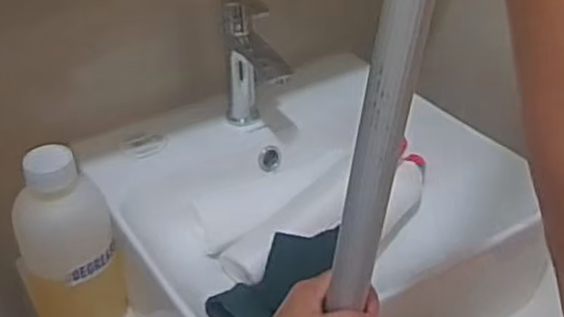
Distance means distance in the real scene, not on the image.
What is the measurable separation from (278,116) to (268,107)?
18 mm

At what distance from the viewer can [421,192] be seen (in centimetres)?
86.4

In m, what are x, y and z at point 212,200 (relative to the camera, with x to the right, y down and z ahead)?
(-0.080, 0.049, 0.797)

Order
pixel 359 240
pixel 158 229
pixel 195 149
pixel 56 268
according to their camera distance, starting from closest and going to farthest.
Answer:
pixel 359 240
pixel 56 268
pixel 158 229
pixel 195 149

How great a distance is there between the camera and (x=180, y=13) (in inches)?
37.10

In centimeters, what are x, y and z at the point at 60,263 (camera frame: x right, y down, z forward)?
(-22.1, 10.5, 67.9)

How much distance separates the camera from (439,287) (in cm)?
70.1

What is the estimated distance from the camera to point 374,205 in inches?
15.99

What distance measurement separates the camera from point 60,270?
2.229 feet

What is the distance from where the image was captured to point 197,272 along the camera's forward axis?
2.470ft

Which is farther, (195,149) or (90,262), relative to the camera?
(195,149)

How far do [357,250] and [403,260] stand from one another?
473 mm

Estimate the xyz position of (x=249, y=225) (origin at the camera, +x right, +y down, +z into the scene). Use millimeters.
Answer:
(-38, 76, 793)

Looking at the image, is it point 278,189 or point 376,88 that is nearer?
point 376,88

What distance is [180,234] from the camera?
766 millimetres

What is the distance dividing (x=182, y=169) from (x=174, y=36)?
25.0cm

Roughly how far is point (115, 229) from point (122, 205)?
2.7 centimetres

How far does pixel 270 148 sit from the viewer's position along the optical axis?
0.852m

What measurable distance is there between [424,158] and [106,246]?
1.302ft

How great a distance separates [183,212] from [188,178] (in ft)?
0.157

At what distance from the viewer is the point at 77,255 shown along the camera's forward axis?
690mm

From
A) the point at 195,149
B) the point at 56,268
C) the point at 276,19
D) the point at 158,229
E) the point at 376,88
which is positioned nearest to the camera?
the point at 376,88

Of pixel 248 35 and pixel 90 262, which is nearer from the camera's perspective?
pixel 90 262
